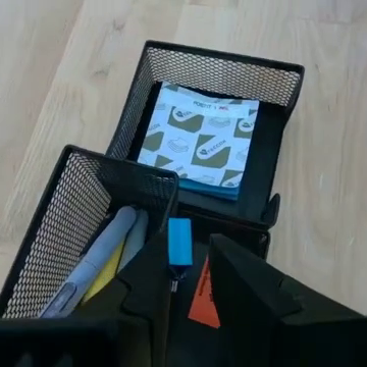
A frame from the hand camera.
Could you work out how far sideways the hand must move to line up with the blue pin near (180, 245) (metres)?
Left: 0.003 m.

